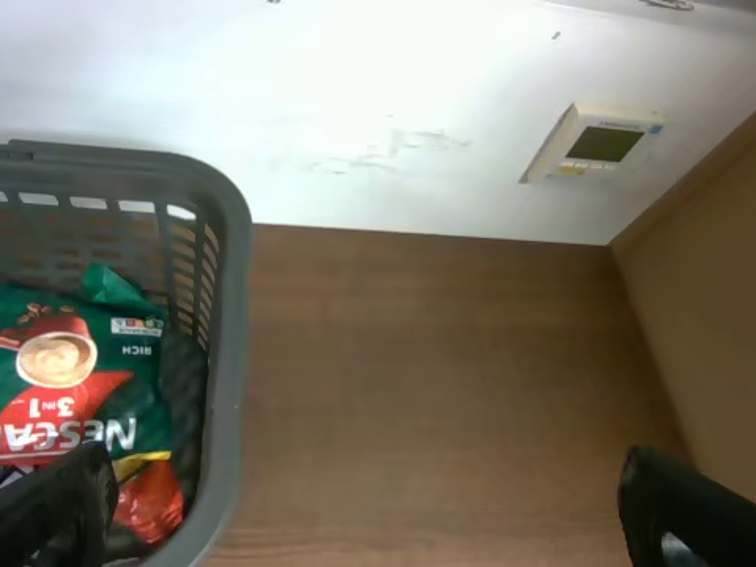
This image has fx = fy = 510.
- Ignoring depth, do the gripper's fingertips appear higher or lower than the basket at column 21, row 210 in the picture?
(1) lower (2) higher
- (1)
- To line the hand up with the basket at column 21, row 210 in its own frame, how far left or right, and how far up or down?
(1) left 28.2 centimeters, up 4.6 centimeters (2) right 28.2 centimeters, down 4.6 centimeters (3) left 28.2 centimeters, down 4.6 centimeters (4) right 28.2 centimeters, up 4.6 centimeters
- (3)
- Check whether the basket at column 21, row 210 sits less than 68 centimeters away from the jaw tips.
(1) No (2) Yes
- (2)
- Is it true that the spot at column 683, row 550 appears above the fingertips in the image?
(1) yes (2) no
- (2)
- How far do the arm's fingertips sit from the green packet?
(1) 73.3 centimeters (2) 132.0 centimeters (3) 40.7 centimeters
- (3)
